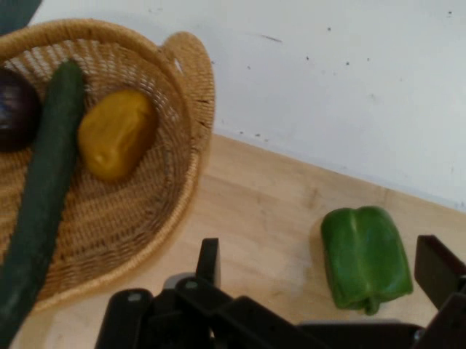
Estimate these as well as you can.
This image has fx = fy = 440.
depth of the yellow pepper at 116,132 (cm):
40.5
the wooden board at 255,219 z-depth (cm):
42.7
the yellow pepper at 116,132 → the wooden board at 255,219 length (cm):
15.4
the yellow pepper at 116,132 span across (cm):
6.5
